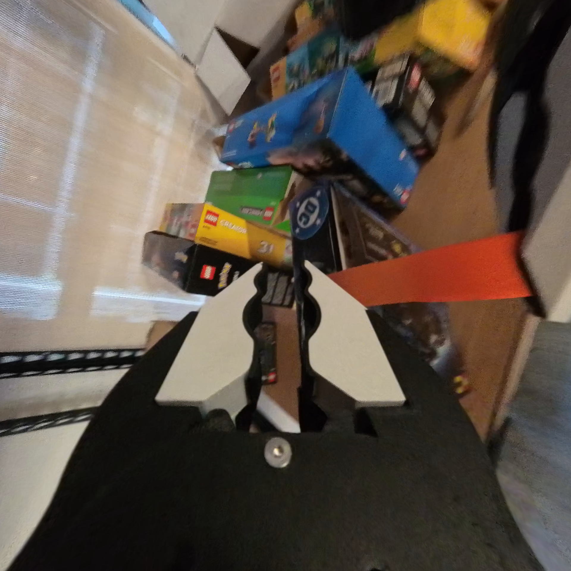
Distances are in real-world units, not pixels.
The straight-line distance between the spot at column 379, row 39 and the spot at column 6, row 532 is 106.6 cm.
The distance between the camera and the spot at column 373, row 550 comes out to 3.8 cm.
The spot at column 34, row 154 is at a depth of 42.0 cm.
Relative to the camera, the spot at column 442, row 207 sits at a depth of 36.3 cm.
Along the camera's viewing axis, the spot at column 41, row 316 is 45.7 cm out.
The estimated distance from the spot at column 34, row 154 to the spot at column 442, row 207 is 69.0 cm.
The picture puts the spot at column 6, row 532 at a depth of 48.9 cm.
